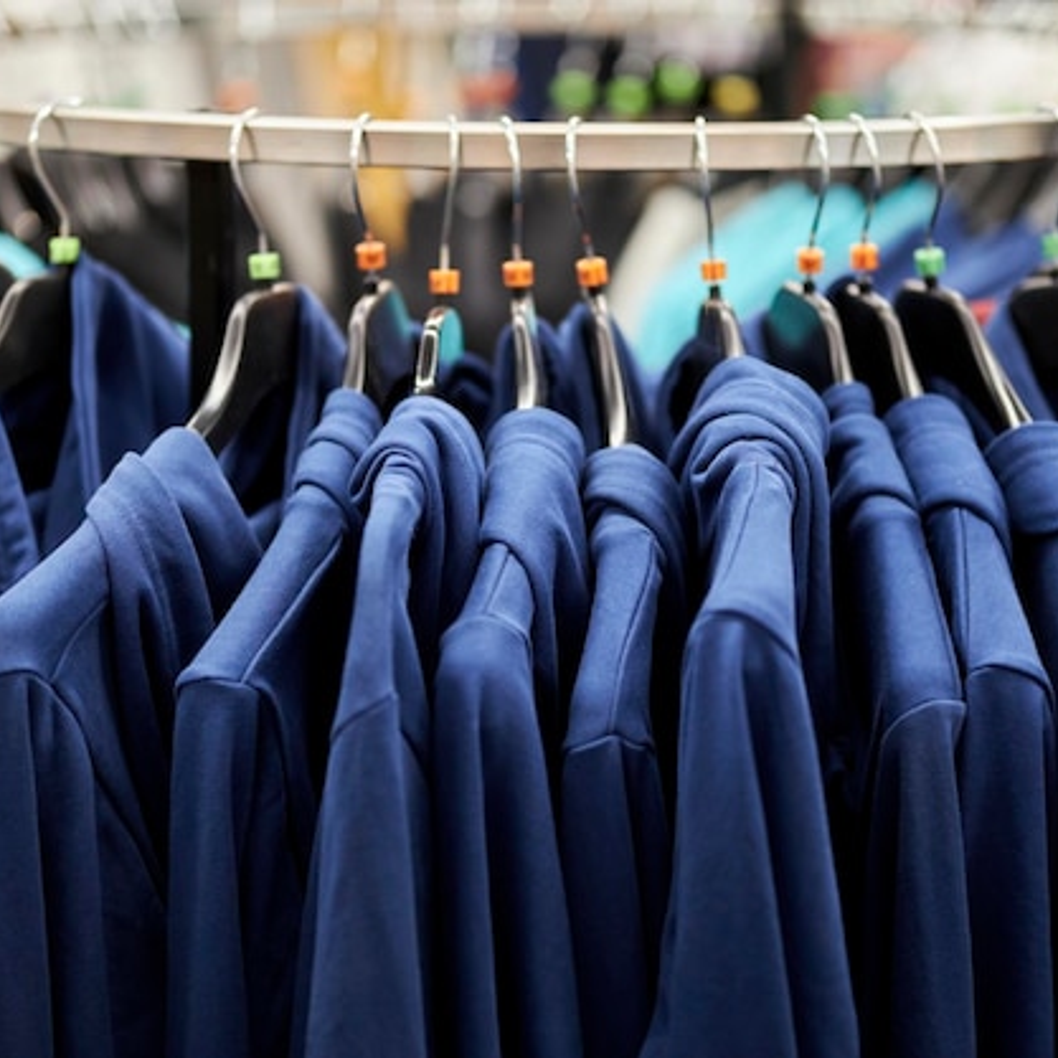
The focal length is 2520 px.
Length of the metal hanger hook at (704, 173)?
7.8 cm, roughly.
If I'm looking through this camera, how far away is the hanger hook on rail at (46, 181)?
The depth is 148.3 cm.
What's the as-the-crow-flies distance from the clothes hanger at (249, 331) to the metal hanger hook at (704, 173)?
It comes to 27.6 cm.
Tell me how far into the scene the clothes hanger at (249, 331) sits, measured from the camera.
The depth is 145.0 cm.
